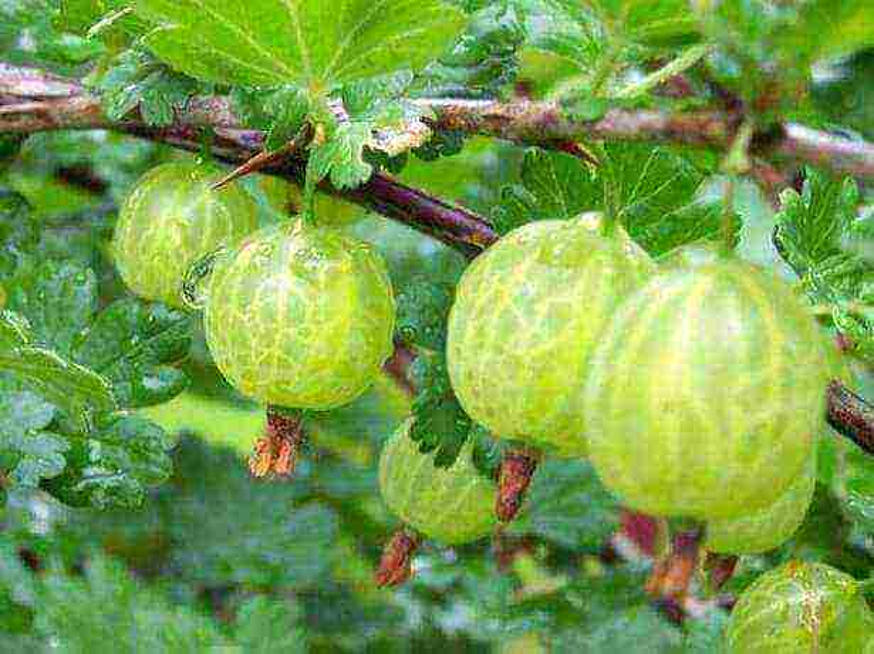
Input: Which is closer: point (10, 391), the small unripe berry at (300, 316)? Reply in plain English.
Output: From the camera's viewpoint, the closer of point (10, 391) and the small unripe berry at (300, 316) is the small unripe berry at (300, 316).
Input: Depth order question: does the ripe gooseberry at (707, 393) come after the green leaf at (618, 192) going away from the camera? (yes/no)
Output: no
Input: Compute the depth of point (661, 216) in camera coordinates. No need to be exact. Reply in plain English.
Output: Seen from the camera, point (661, 216) lies at a depth of 20 centimetres.
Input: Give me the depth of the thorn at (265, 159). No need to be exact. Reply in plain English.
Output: The distance between the lens and the thorn at (265, 159) is 19 centimetres.
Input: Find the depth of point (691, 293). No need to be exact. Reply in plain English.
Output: The camera is separated from point (691, 293) by 16 centimetres.
